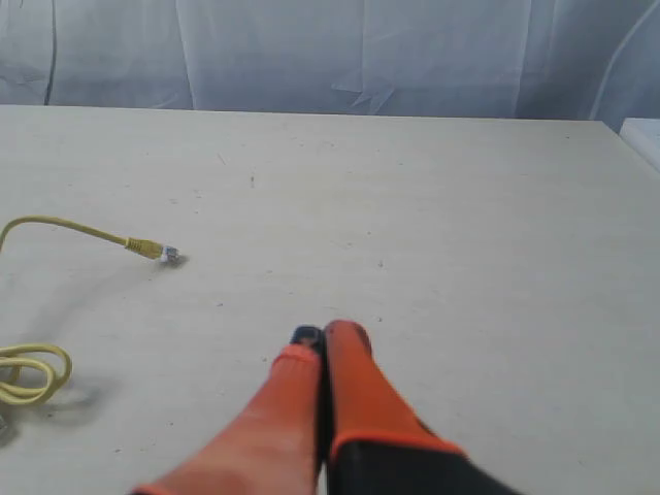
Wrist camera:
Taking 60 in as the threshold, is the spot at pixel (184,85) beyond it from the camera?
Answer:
No.
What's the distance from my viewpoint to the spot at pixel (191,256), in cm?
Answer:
41.4 cm.
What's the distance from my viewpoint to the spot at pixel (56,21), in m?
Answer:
0.692 m.
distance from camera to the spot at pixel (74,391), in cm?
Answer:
30.9 cm.
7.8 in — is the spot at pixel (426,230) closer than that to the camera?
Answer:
No.
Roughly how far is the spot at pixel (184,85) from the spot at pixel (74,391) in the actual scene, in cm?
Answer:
52.5 cm.
